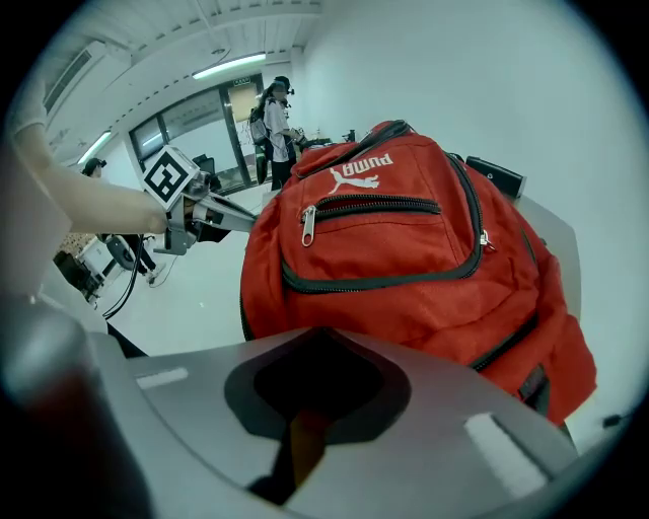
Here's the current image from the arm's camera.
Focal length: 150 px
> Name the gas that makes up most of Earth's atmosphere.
Nitrogen makes up most of Earth's atmosphere.
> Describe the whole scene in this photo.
A red backpack with black zippers sits in front of the camera in a bright, white-walled room. A robotic gripper with a black-and-white square marker is on the left, and part of another gripper fills the bottom of the view. People are visible in the background near glass doors.
> I want to know how far the red fabric seen at (405,243) is from the spot at (248,166).
4.806 metres
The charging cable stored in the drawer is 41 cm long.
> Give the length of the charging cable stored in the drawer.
The charging cable is 41 cm long.
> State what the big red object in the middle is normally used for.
It is a backpack, used for carrying belongings on a person's back.
> Find the depth of the red fabric seen at (405,243).
0.115 metres
